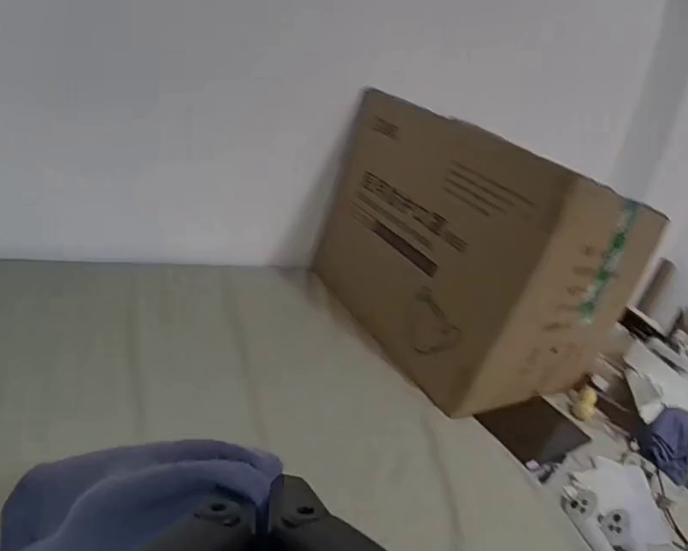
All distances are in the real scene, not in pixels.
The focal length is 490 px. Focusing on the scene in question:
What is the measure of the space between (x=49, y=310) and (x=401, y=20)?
1.026m

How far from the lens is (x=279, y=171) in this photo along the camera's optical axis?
1.139 m

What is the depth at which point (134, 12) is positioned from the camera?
0.785 m

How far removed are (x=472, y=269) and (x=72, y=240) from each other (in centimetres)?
84.0

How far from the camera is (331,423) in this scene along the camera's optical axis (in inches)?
29.92

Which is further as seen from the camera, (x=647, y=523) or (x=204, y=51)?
(x=204, y=51)

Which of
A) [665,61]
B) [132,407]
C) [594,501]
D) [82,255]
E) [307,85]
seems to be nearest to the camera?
[132,407]

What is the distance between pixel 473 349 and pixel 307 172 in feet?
1.923

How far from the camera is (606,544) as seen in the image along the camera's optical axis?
67.4 centimetres

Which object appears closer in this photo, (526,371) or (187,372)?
(187,372)

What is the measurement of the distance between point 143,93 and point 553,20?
126.4 cm

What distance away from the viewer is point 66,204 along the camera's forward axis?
894 millimetres

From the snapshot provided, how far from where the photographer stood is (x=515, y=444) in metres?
0.881

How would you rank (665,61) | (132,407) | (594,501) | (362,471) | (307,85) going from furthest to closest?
(665,61) > (307,85) > (594,501) > (362,471) > (132,407)

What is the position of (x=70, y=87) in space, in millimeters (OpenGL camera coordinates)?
(-517, 368, -789)

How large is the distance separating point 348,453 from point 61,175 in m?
0.765

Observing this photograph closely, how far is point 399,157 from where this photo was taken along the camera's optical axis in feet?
3.687

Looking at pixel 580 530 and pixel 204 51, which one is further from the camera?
pixel 204 51

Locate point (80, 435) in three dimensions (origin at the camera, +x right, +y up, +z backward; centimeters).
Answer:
(-33.0, -20.8, -53.6)

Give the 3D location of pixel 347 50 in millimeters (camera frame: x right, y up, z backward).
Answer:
(20, 527, -1071)

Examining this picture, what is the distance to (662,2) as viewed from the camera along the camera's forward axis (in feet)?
5.247

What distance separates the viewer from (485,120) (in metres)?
1.412

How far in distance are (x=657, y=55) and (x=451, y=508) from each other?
2045 millimetres
